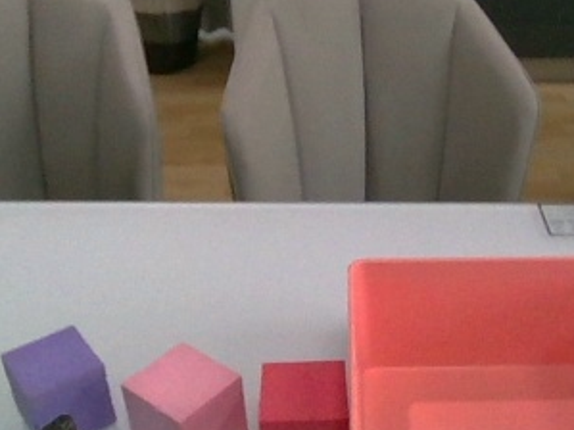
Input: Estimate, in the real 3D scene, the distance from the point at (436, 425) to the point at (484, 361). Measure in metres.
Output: around 0.081 metres
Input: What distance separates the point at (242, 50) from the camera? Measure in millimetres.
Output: around 1100 millimetres
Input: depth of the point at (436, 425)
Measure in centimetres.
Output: around 56.2 centimetres
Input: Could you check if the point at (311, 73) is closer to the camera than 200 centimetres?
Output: yes
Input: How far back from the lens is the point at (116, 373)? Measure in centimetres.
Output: around 64.1 centimetres
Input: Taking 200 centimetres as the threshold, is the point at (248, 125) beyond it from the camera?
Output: no
